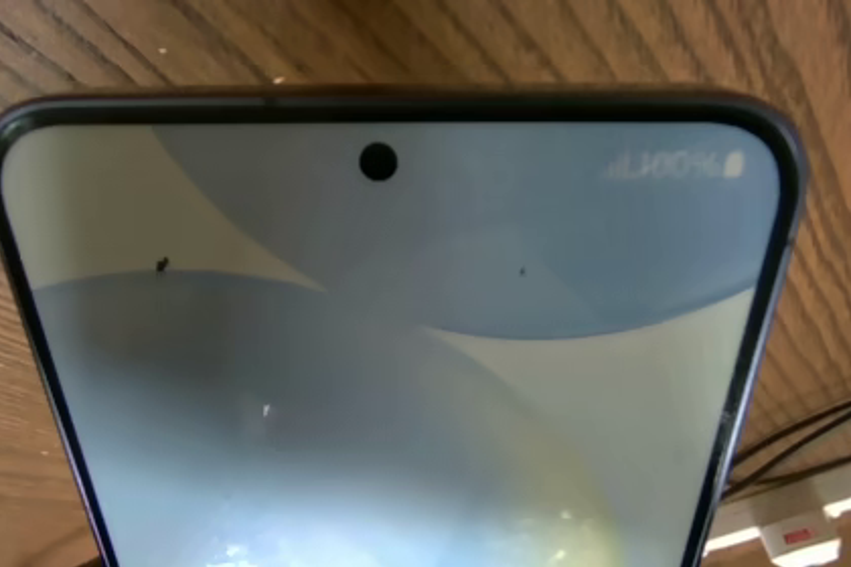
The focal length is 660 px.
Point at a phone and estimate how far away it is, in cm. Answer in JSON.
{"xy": [398, 304], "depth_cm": 6.6}
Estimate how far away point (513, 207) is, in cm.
6.1
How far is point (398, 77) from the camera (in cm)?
12.1
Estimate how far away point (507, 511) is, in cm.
7.8
